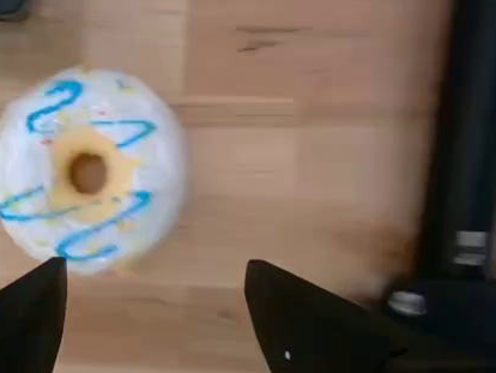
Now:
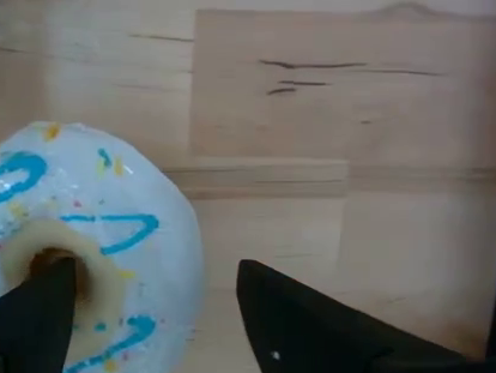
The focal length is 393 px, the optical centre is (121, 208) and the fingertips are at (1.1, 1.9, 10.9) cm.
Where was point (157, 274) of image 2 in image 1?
[154, 161]
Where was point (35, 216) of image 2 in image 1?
[74, 121]
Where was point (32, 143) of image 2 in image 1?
[75, 74]
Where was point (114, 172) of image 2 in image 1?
[126, 92]
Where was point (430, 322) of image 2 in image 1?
[366, 225]
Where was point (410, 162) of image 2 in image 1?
[346, 102]
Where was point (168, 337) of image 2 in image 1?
[162, 207]
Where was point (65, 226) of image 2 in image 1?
[93, 128]
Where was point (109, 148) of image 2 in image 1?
[124, 79]
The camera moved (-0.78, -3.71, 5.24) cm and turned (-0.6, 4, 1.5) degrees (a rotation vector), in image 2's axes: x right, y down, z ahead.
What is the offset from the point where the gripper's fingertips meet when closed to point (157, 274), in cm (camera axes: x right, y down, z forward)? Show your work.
Match in image 1: (154, 161)
Lens distortion: small
Without the rotation = (154, 161) rotated by (0.6, -4, -1.5) degrees = (125, 156)
Parallax in y = 156 - 274 = -118 px
Pixels from centre = 156 - 208 = -52 px
Depth = (focal length · move down - pixels from centre · move ahead) / parallax = (393 · (-3.71) - (-52) · 5.24) / (-118) = (-1458.03 - (-272.48)) / (-118) = -1185.55 / (-118) = 10.0 cm
Right of the camera = (x - centre x) · depth / focal length = (157 - 121) · 10.0 / 393 = 0.9 cm
Down from the camera = (y - centre y) · depth / focal length = (274 - 208) · 10.0 / 393 = 1.7 cm
From the fingertips = (right, down, depth) - fingertips = (0.9, 1.7, 10.0) - (1.1, 1.9, 10.9) = (-0.2, -0.2, -0.9) cm
Between the fingers? yes
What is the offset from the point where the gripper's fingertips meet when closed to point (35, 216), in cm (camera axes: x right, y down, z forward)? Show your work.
Match in image 1: (74, 121)
Lens distortion: small
Without the rotation = (74, 121) rotated by (0.6, -4, -1.5) degrees = (43, 117)
Parallax in y = 117 - 216 = -99 px
Pixels from centre = 117 - 208 = -91 px
Depth = (focal length · move down - pixels from centre · move ahead) / parallax = (393 · (-3.71) - (-91) · 5.24) / (-99) = (-1458.03 - (-476.84)) / (-99) = -981.19 / (-99) = 9.9 cm
Right of the camera = (x - centre x) · depth / focal length = (35 - 121) · 9.9 / 393 = -2.2 cm
Down from the camera = (y - centre y) · depth / focal length = (216 - 208) · 9.9 / 393 = 0.2 cm
From the fingertips = (right, down, depth) - fingertips = (-2.2, 0.2, 9.9) - (1.1, 1.9, 10.9) = (-3.3, -1.7, -1.0) cm
Between the fingers? no
